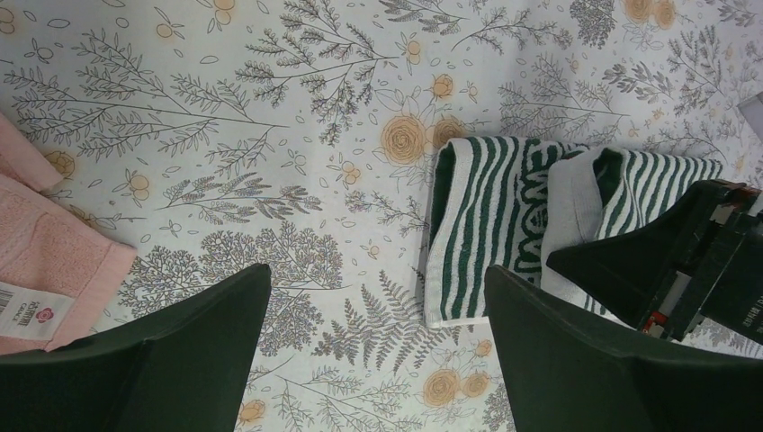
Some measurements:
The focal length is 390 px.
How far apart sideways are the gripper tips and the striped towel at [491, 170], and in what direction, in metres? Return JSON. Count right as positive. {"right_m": 0.096}
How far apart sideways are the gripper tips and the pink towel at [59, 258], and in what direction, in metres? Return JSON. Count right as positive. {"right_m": -0.198}
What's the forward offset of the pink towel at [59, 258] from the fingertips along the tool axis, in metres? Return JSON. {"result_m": 0.052}
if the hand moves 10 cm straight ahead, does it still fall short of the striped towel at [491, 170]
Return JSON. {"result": true}
